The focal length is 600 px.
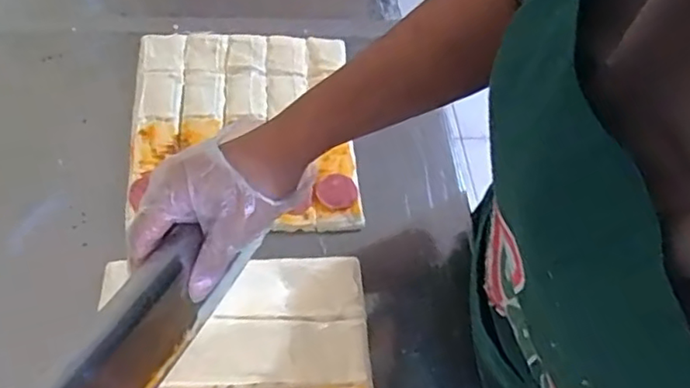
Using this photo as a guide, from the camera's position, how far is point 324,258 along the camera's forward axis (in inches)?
24.80

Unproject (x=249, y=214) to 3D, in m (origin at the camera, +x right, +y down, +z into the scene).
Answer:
(-0.064, 0.013, 0.391)

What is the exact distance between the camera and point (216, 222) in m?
0.391

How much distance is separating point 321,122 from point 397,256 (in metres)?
0.310

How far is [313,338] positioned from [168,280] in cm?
22.1

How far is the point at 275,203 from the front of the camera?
398mm

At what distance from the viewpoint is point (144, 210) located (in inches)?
15.46

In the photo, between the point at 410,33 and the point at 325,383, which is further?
the point at 325,383

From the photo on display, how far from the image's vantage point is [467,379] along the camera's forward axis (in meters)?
0.593

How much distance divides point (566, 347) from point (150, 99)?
537mm

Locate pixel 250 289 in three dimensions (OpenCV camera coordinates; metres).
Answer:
(-0.094, 0.092, 0.588)

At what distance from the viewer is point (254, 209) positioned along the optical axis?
1.285 ft

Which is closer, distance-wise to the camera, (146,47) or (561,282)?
(561,282)

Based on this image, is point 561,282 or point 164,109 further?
point 164,109

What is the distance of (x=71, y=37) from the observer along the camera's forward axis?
720mm

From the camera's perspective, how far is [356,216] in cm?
65.1

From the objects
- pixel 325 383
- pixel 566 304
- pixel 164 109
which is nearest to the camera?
pixel 566 304

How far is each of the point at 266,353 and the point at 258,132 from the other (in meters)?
0.241

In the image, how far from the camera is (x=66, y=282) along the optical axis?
650mm

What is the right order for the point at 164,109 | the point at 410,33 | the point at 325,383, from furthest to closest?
the point at 164,109, the point at 325,383, the point at 410,33

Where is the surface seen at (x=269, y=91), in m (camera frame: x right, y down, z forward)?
(-0.091, -0.122, 0.702)

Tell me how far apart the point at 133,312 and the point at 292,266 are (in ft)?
0.829

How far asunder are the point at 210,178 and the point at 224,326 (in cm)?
22.7
